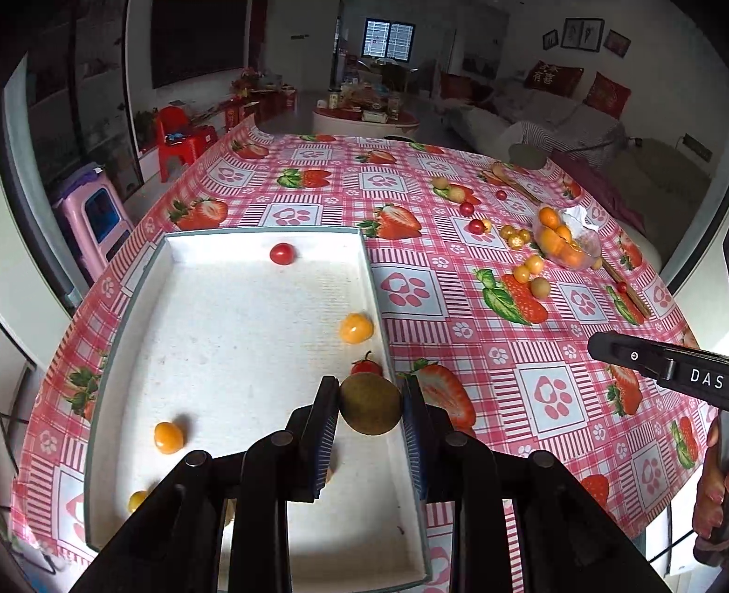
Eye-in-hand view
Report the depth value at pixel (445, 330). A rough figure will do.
About 10 inches.

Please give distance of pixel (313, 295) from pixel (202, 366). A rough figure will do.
About 4 inches.

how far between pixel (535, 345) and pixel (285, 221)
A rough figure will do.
About 12 inches.

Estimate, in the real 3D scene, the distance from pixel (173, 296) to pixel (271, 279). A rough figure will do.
About 4 inches.

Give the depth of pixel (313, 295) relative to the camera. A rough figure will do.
About 10 inches.

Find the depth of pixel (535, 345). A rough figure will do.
About 10 inches.

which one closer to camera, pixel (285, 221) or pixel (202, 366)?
Pixel (202, 366).

